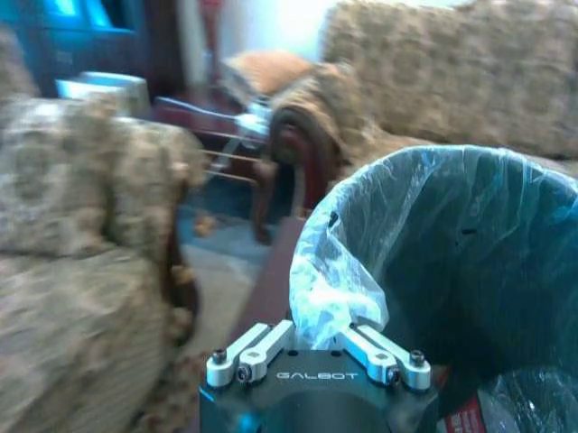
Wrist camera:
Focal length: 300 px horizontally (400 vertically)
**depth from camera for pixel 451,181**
Pixel 451,181 sits about 10.9 in away.

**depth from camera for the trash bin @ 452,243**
The trash bin @ 452,243 sits about 11.6 in away.

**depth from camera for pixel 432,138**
Pixel 432,138 sits about 62.5 in away.

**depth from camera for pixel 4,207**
Pixel 4,207 sits about 34.3 in away.

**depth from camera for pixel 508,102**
Pixel 508,102 sits about 58.3 in away.

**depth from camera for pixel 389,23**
Pixel 389,23 sits about 61.5 in away.

